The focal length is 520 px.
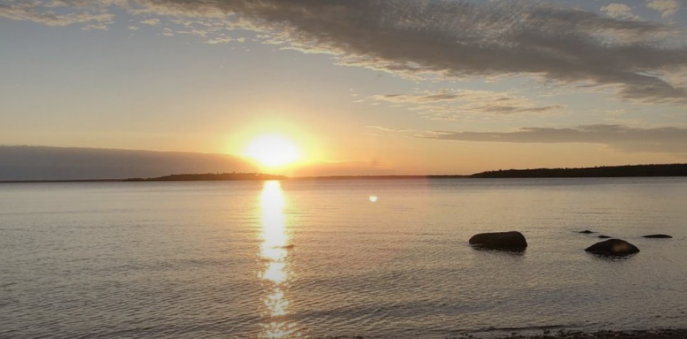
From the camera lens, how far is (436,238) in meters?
51.5

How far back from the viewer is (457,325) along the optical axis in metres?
21.9

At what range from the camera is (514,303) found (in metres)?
25.5

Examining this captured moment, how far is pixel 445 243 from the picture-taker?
157ft

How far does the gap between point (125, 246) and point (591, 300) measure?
39.3 m

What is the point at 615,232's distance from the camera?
5697cm

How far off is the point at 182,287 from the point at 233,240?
23.9 metres

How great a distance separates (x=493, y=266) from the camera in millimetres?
35656

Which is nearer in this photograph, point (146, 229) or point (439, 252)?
point (439, 252)

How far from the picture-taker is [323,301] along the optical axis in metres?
26.0

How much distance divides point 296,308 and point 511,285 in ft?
41.5

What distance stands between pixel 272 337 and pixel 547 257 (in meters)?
26.2

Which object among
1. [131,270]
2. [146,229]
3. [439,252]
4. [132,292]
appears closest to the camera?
[132,292]

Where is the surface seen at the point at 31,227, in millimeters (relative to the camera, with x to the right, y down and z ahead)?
(-40972, 7614, 68062)

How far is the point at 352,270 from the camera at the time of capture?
34.0m

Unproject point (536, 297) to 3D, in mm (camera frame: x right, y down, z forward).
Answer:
(9957, 6598, 26781)

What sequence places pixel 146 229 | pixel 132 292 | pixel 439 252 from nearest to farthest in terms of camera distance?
pixel 132 292 < pixel 439 252 < pixel 146 229

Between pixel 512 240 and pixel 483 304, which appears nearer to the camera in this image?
pixel 483 304

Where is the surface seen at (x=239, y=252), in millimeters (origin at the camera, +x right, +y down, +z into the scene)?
(-8747, 7049, 43781)

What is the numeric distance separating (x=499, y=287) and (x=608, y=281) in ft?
22.9

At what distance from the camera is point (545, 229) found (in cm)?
5959

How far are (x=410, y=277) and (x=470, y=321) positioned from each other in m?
9.62

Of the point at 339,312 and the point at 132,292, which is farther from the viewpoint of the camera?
the point at 132,292
